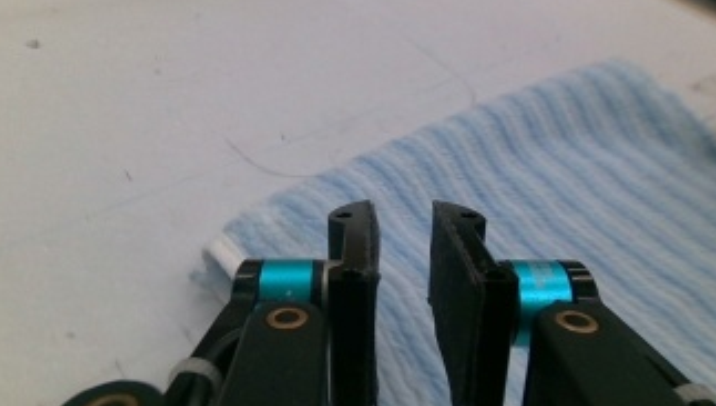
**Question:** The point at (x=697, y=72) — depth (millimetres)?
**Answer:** About 359 millimetres.

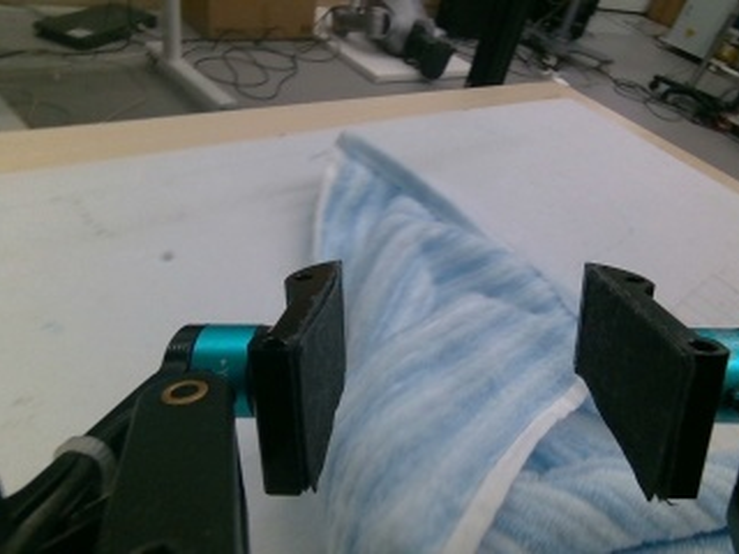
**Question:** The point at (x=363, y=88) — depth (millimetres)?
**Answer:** About 2135 millimetres.

